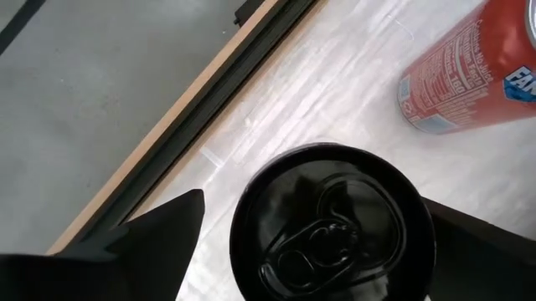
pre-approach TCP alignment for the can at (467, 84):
9.1 centimetres right, 4.2 centimetres up
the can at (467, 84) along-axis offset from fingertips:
4.5 centimetres
